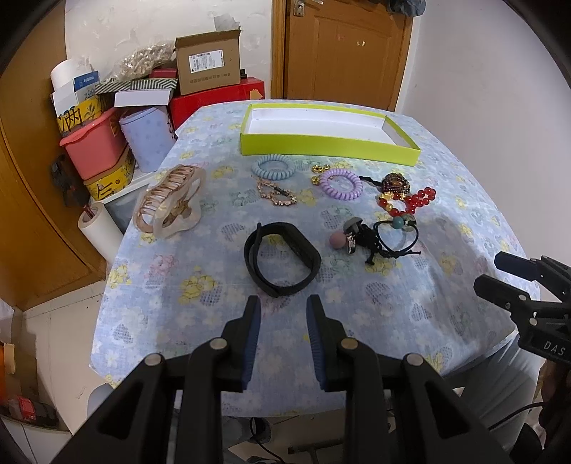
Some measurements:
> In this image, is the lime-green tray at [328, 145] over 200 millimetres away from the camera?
yes
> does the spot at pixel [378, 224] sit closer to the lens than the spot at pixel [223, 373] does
no
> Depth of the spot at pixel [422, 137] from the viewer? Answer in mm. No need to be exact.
392 millimetres
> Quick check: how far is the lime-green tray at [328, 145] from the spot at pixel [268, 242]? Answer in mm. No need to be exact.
175 millimetres
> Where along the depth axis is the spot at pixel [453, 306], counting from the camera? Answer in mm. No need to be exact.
155 millimetres
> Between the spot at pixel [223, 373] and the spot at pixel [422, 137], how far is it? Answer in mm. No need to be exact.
563 millimetres
